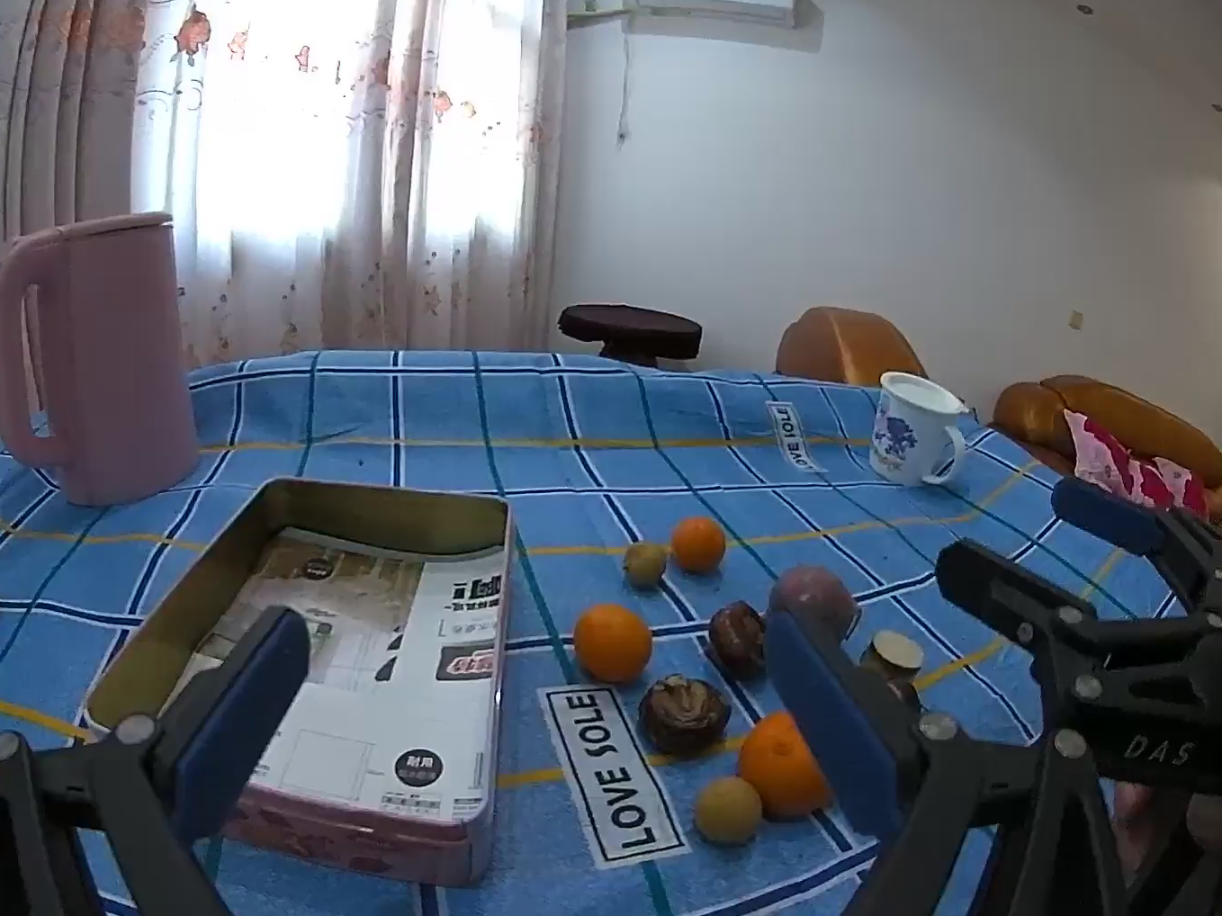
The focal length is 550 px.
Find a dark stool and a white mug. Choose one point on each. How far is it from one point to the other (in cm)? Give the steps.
Dark stool: at (633, 335), depth ≈ 212.0 cm
White mug: at (918, 412), depth ≈ 44.5 cm
Offset in the image plane ≈ 42.8 cm
Depth offset = 212.0 - 44.5 = 167.5 cm
Distance = √(offset in the image plane² + depth offset²) = √(42.8² + 167.5²) = 172.9 cm
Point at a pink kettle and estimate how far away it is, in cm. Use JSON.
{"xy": [108, 327], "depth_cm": 29.8}
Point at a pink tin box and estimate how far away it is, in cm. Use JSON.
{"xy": [378, 769], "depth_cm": 18.5}
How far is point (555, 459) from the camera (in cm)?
46.5
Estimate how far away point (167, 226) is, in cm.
32.4
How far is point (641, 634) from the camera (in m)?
0.241
